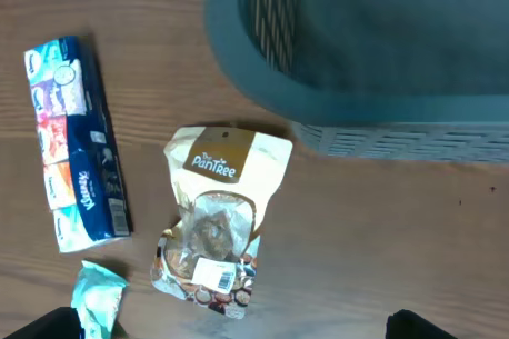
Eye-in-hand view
Which side of centre, left or right, is the only one the blue tissue pack is absent from? -> right
In the camera view, does sliding the beige PanTree pouch toward the blue tissue pack mean moving it right or left? -> left
